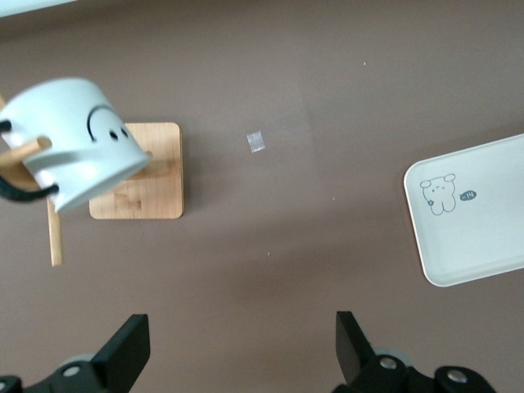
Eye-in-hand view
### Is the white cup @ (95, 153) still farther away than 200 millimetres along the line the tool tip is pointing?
No.

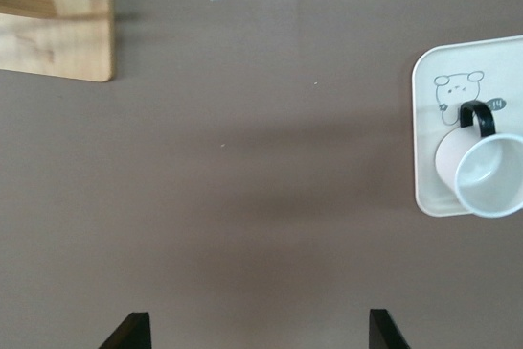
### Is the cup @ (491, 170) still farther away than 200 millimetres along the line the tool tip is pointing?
Yes.

